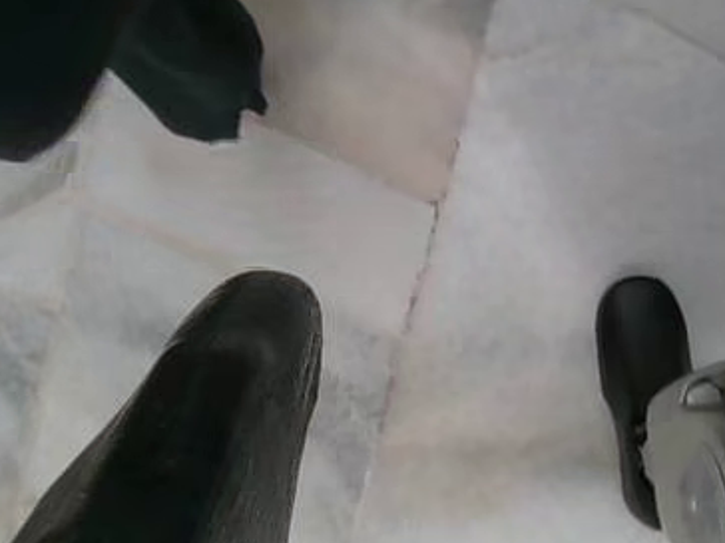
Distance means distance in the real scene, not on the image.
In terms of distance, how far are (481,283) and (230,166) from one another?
0.23 metres

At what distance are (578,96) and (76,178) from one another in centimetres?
42.1

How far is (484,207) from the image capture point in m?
0.65

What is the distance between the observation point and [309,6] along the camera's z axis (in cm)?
68.0

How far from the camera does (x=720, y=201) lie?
614 millimetres

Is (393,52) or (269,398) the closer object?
(269,398)

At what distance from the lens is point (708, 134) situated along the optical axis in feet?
2.03

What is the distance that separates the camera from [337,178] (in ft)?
2.19

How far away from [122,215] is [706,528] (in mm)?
522

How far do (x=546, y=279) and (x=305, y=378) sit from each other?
56.0 centimetres

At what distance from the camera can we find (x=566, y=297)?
0.63 meters

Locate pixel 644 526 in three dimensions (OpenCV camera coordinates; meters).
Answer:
(0.219, 0.199, 0.617)

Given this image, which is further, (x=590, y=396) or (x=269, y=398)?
(x=590, y=396)

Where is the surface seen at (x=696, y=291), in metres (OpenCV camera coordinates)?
(0.263, 0.016, 0.614)

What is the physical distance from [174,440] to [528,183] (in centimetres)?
59.8

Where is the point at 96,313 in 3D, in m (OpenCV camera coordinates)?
(-0.215, 0.033, 0.700)

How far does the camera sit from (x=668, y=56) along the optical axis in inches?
24.66

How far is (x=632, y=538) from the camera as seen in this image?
2.029ft

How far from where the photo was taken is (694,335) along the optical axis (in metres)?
0.61

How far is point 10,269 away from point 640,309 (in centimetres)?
51.4

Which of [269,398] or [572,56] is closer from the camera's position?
[269,398]
